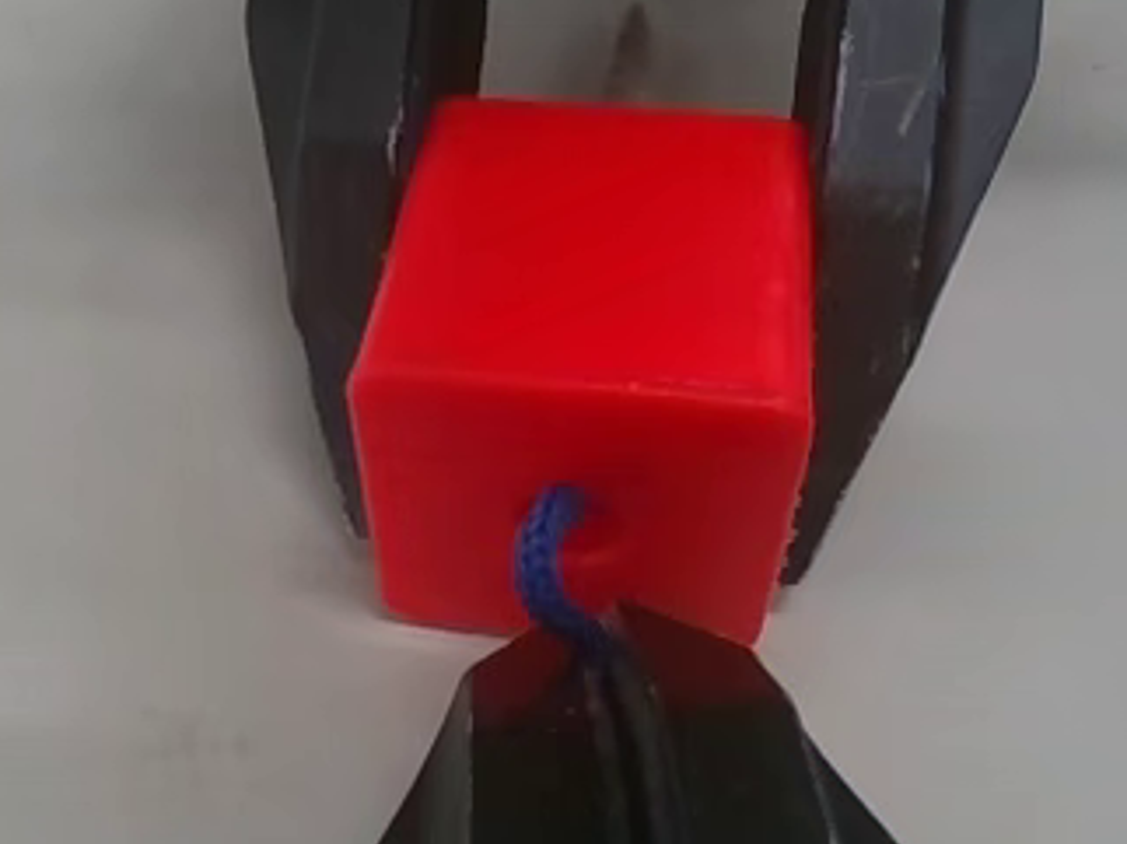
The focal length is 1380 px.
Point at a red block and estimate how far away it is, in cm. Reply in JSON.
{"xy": [593, 316], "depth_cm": 9.3}
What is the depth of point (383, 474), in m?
0.099
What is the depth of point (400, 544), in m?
0.105
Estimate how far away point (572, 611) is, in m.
0.096
